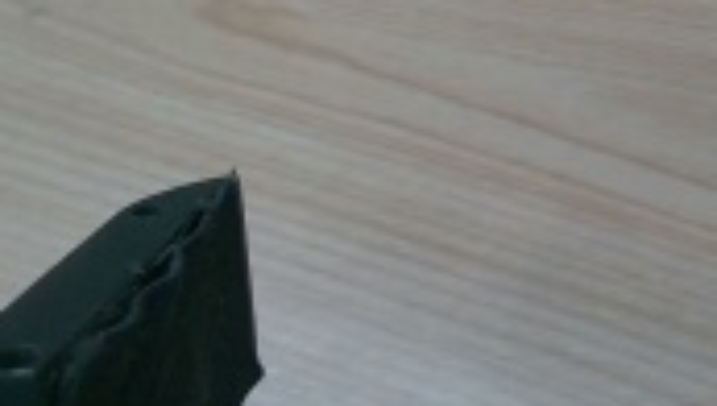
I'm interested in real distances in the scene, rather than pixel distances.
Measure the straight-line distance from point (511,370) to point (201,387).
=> roughly 50mm
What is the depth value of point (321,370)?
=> roughly 134mm
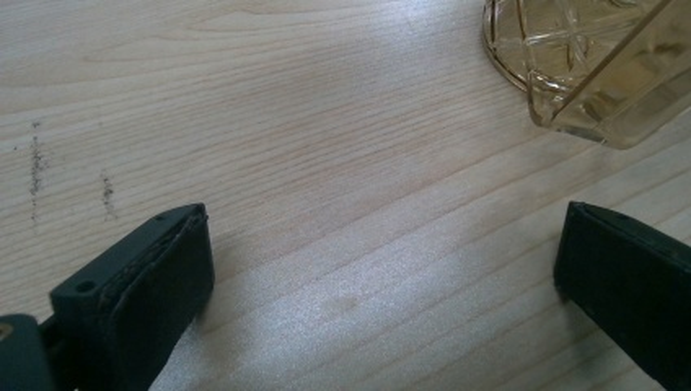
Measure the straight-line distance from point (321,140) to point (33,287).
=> roughly 92mm
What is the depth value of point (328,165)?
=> roughly 116mm
